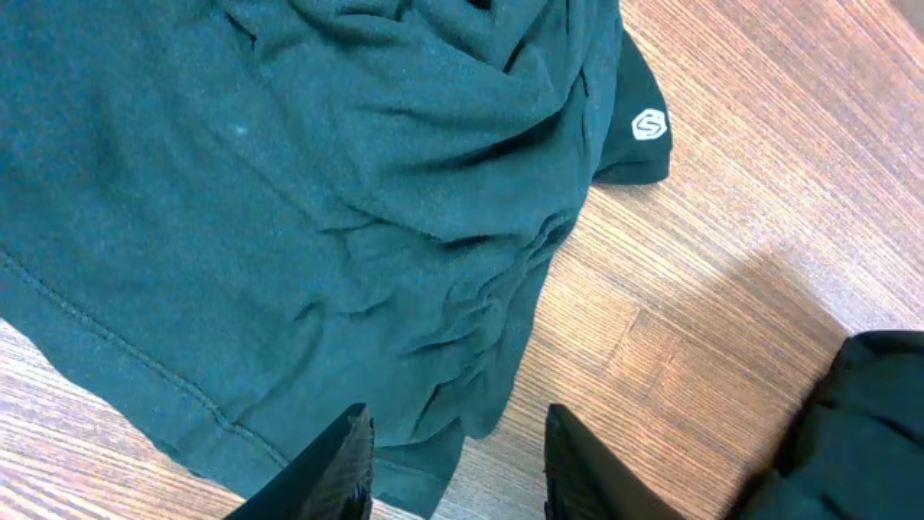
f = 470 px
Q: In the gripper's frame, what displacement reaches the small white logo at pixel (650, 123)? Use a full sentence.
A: The gripper should go 103 mm right, 28 mm up and 192 mm forward.
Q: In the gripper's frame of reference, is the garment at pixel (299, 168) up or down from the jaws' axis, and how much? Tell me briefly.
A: It's 28 mm up.
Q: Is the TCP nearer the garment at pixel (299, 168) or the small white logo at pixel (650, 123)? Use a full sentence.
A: When the garment at pixel (299, 168) and the small white logo at pixel (650, 123) are compared by distance to the fingertips, the closer is the garment.
